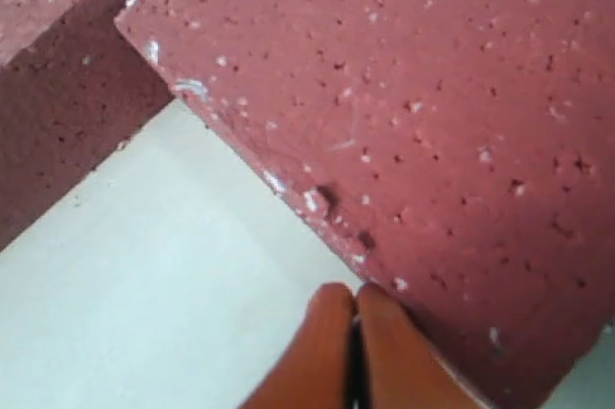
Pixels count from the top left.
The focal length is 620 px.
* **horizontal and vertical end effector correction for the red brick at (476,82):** 23mm right, then 45mm up
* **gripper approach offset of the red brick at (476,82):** 17mm
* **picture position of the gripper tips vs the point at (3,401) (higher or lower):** higher
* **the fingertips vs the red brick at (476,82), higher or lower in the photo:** lower
